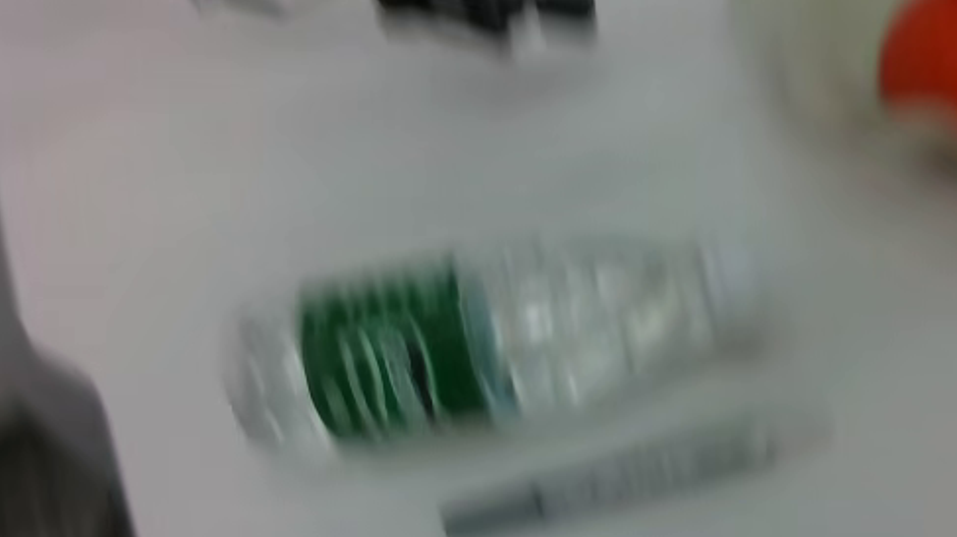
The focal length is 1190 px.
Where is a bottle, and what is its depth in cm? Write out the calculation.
Location: (511, 333)
Endpoints: (227, 380), (757, 295)
Apparent span = √((757 − 227)² + (380 − 295)²) = 537 px
True span ≈ 18.6 cm
Distance from the camera = focal length × true span ÷ apparent span = 1190 × 18.6 ÷ 537 = 41.2 cm
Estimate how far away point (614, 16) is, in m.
0.552
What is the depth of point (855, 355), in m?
0.407
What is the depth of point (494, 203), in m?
0.487
